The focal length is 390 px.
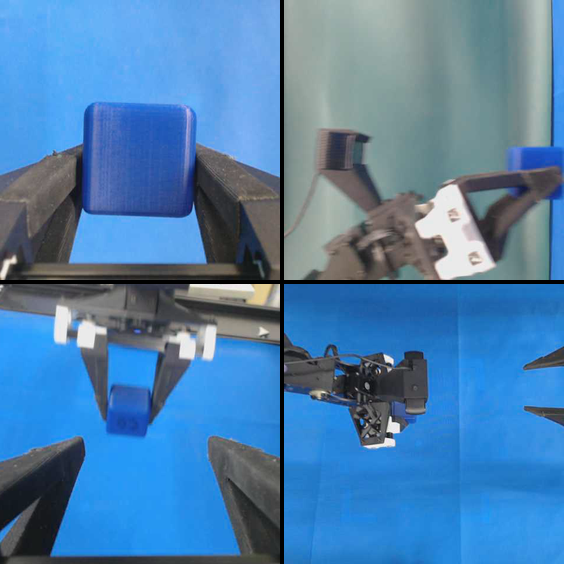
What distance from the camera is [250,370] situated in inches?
27.87

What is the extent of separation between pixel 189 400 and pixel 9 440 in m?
0.28

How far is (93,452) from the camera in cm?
51.4

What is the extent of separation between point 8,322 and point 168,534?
0.51 m

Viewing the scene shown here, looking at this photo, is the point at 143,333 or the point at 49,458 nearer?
the point at 49,458

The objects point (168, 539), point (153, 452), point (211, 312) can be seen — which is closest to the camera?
point (168, 539)

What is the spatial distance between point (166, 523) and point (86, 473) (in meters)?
0.12

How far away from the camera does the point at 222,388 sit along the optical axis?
2.161ft

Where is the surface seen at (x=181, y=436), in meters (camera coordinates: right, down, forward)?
(0.061, 0.018, 0.560)

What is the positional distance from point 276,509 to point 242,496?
3.5 cm

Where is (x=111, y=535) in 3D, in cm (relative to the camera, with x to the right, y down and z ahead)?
(-3.1, 12.3, 42.5)

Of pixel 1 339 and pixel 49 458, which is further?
pixel 1 339

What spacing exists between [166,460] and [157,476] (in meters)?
0.03

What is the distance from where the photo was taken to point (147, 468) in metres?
0.50

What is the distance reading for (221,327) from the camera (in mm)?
821

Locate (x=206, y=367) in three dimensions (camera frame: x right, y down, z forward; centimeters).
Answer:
(12.1, -10.2, 69.8)

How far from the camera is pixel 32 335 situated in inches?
27.89

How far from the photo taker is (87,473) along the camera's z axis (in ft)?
1.60

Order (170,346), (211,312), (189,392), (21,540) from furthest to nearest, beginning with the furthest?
(211,312) > (189,392) > (170,346) > (21,540)

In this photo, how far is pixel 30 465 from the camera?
112mm

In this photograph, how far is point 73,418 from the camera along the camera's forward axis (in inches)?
22.04

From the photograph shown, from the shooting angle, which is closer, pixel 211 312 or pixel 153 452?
pixel 153 452

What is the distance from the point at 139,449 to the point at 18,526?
1.341 feet
